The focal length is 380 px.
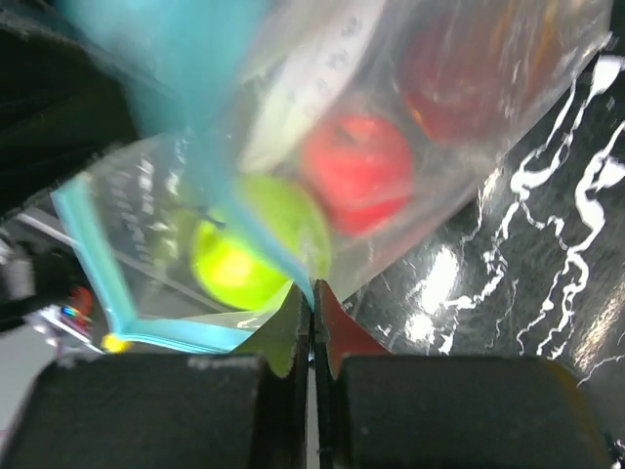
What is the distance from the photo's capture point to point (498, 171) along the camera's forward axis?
26.8 centimetres

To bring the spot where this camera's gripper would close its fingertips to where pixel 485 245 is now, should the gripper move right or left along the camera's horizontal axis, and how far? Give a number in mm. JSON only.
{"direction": "right", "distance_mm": 127}

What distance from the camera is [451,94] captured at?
252 mm

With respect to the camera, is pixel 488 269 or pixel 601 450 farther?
pixel 488 269

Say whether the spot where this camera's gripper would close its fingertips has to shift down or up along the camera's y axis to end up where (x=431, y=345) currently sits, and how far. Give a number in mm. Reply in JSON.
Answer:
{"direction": "down", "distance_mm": 68}

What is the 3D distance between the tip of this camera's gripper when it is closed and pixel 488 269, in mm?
188

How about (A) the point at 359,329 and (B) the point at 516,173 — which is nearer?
(A) the point at 359,329

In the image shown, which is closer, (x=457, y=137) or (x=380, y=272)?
(x=457, y=137)

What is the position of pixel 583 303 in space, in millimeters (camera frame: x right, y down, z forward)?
(188, 46, 267)

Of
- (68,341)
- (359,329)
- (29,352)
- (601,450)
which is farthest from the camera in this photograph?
(29,352)

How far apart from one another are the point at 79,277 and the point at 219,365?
1.557 ft

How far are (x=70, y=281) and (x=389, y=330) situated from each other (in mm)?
356

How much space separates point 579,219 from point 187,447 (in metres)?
0.30

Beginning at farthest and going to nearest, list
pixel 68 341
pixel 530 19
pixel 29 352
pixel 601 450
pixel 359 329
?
pixel 29 352, pixel 68 341, pixel 530 19, pixel 359 329, pixel 601 450

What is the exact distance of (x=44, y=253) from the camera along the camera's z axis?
1.349ft

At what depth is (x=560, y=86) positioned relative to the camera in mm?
244

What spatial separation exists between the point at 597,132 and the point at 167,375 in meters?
0.29

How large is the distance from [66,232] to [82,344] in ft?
0.48

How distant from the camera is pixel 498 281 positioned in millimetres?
284

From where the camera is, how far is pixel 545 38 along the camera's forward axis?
0.774 ft

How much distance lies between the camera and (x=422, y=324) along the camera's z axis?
31.3 cm

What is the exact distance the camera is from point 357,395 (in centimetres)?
3.3

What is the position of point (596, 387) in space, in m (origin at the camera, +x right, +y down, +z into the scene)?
(0.204, 0.108, 0.276)

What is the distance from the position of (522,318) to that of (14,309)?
1.502 ft

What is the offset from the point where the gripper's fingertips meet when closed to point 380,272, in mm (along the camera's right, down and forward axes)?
(54, 8, 163)

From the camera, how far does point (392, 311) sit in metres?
0.32

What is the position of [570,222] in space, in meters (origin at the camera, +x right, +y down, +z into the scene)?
(0.174, -0.011, 0.258)
